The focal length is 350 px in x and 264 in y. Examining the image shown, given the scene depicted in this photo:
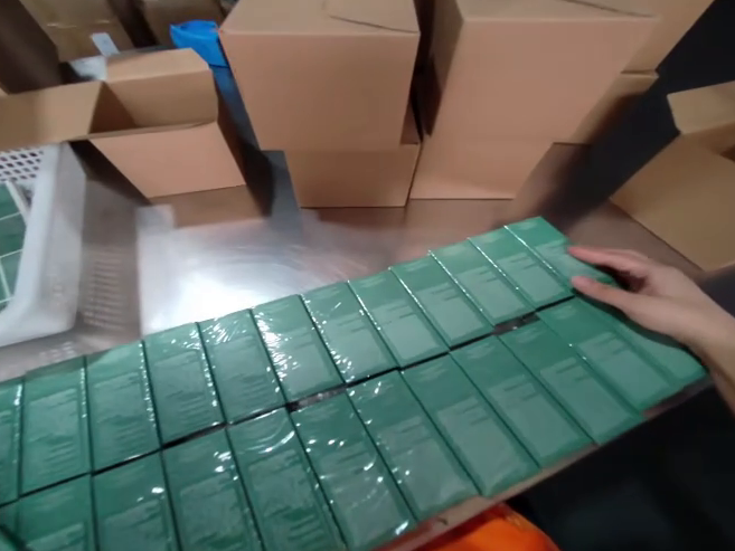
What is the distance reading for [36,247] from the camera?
0.288 m

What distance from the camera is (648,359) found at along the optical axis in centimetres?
33.2

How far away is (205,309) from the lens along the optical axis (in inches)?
21.13

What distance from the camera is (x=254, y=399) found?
0.296 m

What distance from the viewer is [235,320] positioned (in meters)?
0.336

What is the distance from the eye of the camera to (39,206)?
0.313 meters

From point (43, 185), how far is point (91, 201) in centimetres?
16.1

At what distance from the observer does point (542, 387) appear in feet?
1.025

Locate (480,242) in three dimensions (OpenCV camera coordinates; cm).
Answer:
(12.5, -5.0, 40.1)

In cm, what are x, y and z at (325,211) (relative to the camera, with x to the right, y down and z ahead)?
(-5.6, -11.3, 46.0)

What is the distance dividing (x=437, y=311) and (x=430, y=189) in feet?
0.738

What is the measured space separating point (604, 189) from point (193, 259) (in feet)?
2.207

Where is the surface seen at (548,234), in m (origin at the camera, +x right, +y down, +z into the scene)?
(0.202, -0.062, 0.407)

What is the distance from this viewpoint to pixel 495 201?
0.487 m

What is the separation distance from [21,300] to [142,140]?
0.340 meters

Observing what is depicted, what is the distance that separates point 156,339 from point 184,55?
1.578 feet

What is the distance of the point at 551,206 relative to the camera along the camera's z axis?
0.606 m

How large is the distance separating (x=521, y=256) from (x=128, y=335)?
0.436 m
